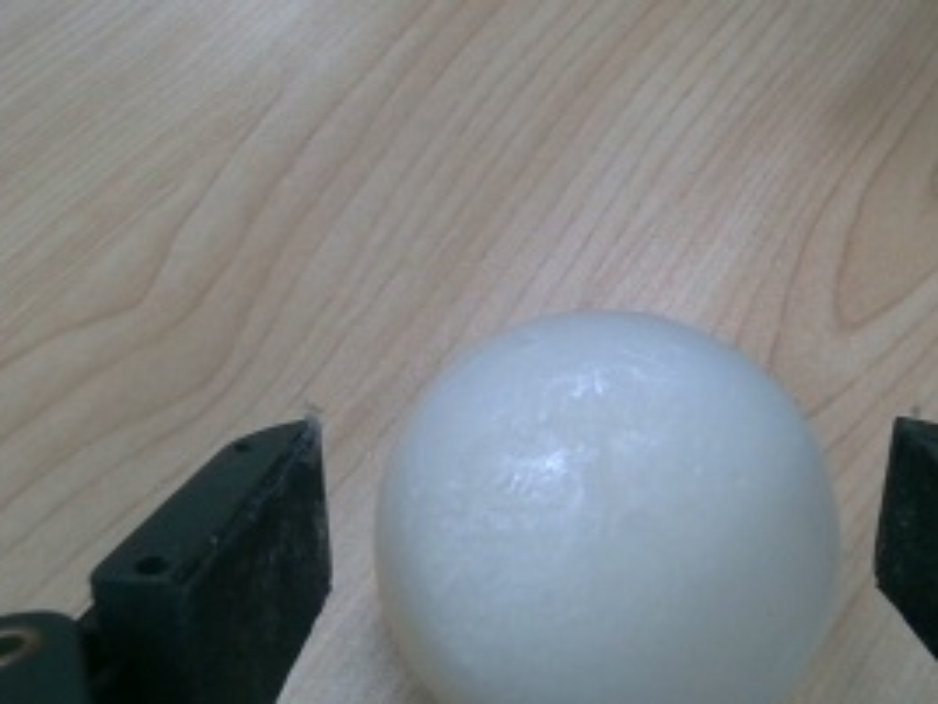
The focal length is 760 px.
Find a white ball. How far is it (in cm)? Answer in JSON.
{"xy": [610, 527], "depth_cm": 9.9}
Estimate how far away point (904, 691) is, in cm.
12.4
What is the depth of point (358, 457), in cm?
14.1
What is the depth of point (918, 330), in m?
0.15
